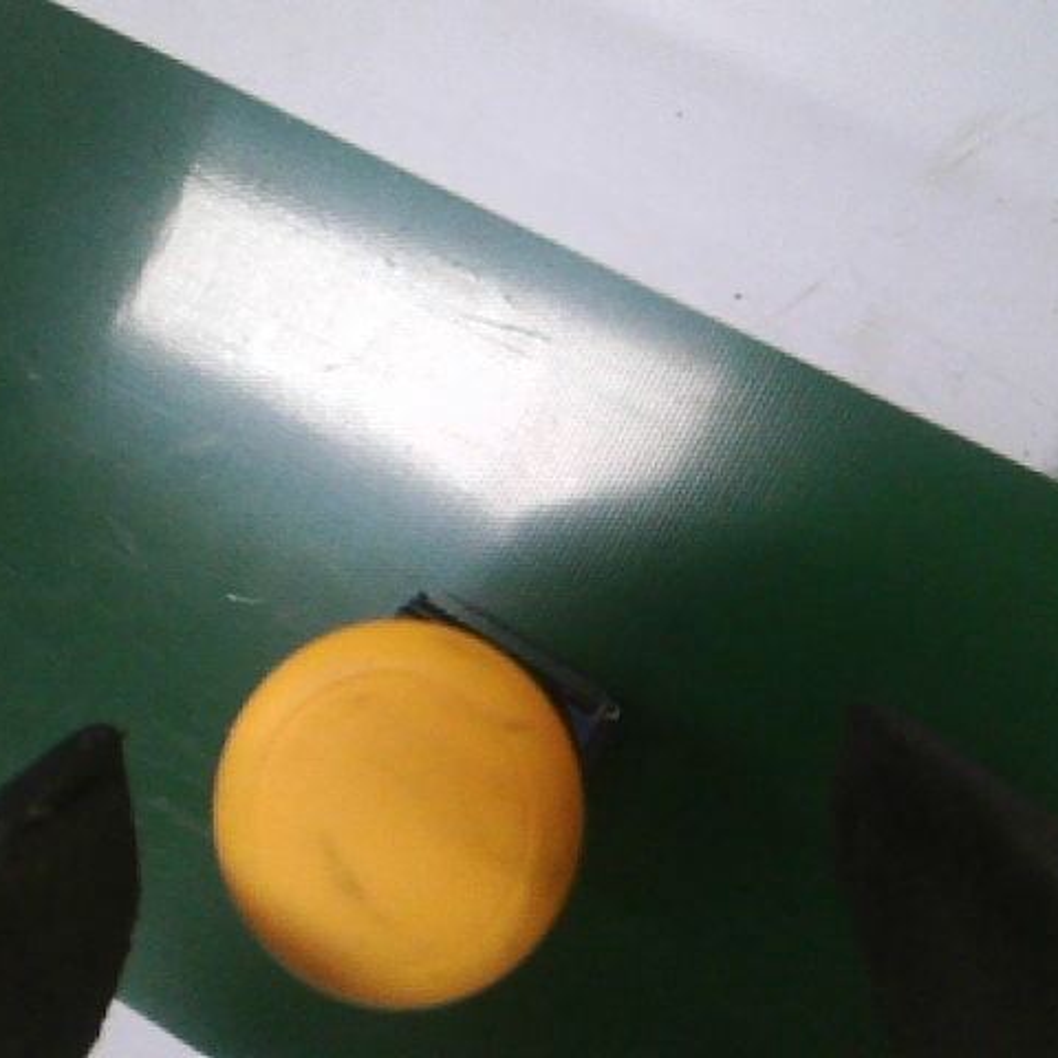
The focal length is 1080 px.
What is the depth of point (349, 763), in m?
0.111
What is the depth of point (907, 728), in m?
0.107
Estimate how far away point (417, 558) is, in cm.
18.5
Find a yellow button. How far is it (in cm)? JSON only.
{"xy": [397, 792], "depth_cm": 11.0}
